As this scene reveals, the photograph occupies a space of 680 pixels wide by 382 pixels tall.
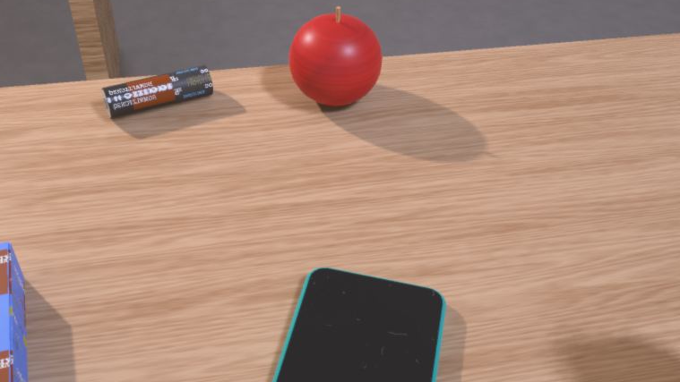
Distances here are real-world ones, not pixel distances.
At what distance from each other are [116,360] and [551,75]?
370mm

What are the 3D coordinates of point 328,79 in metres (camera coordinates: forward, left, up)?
(0.464, 0.007, 0.072)

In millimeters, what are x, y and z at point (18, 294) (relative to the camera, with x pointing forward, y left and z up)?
(351, 158, -51)

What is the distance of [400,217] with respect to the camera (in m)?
0.424

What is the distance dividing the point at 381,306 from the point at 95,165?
20.3cm

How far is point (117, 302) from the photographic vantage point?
36.8cm

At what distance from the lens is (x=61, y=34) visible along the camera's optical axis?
224.6 centimetres

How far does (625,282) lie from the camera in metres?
0.397

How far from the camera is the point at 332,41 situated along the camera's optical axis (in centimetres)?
46.0

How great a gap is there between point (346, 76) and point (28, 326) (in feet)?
0.779

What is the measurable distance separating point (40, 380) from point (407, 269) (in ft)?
0.629

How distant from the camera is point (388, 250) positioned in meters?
0.405

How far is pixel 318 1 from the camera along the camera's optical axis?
2477mm

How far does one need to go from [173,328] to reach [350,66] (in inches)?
7.93

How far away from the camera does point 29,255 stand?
388mm

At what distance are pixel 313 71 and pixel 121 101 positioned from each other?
0.125 meters

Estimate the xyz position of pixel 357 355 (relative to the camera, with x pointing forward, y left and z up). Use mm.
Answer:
(343, -8, -78)

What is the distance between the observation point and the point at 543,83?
1.749 ft
